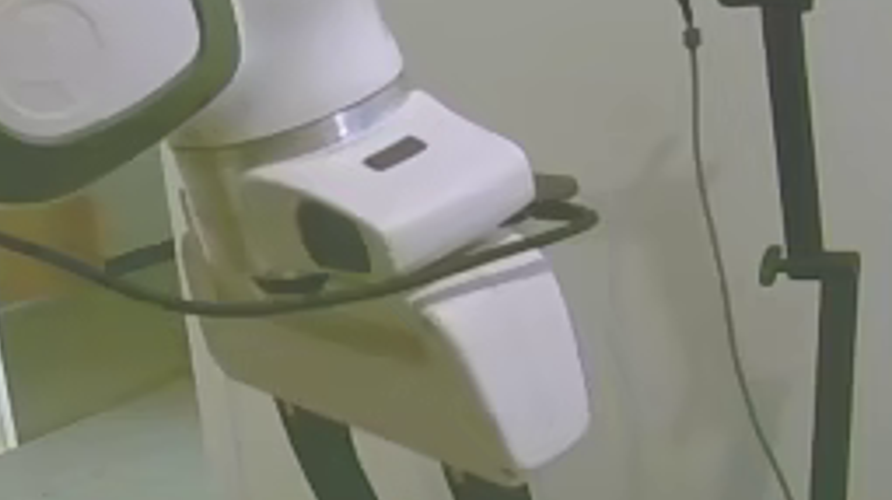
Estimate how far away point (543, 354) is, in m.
0.440
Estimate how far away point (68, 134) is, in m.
0.400
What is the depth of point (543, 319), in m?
0.440
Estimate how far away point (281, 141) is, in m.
0.449
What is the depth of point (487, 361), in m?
0.430
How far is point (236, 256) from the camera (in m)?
0.480
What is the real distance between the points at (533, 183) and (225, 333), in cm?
17.8
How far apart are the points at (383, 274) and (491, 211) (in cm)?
4.0
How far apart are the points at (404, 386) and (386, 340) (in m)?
0.017
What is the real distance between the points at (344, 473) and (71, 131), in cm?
23.3
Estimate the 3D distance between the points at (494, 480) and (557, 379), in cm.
6.1
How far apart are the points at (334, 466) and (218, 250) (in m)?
0.131
